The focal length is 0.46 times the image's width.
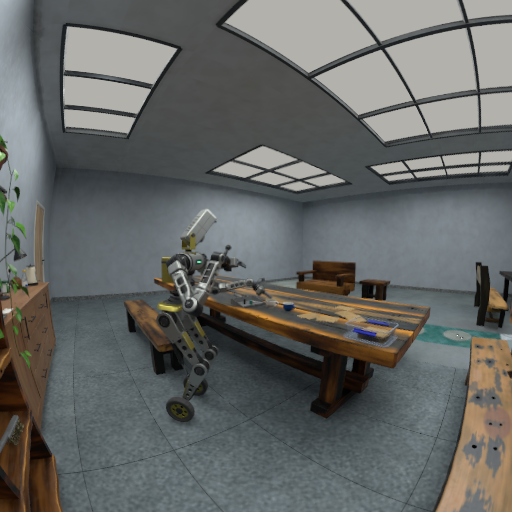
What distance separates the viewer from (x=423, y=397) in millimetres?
1392

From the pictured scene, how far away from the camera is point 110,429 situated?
3.602ft

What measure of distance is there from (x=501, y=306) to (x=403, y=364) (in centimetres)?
214.9

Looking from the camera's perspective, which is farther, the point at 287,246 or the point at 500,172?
the point at 287,246

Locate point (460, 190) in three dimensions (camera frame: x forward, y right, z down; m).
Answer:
(4.964, 5.989, -1.918)

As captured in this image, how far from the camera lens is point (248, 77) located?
219.6 centimetres

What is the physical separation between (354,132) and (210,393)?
163.85 inches

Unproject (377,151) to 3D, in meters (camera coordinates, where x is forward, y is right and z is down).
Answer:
(4.015, 2.429, -2.089)

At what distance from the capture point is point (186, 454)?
103.0cm

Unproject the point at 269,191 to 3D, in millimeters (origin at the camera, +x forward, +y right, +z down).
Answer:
(7955, 463, -2214)

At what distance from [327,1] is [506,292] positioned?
21.823 ft

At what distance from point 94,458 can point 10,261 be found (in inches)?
90.34

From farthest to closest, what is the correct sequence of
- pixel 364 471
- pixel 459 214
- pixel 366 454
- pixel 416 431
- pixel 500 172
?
pixel 459 214
pixel 500 172
pixel 416 431
pixel 366 454
pixel 364 471

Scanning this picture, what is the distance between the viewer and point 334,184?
6.961 metres

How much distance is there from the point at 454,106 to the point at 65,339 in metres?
6.337

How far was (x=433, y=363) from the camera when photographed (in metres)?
1.899

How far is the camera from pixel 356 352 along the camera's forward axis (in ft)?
3.520

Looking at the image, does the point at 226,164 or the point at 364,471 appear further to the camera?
the point at 226,164

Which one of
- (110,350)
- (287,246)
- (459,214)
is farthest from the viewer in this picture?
(287,246)

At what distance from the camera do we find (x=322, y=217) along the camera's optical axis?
898.3cm

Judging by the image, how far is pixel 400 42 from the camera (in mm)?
1276

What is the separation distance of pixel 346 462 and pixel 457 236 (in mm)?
7023

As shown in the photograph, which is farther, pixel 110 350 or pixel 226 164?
pixel 226 164
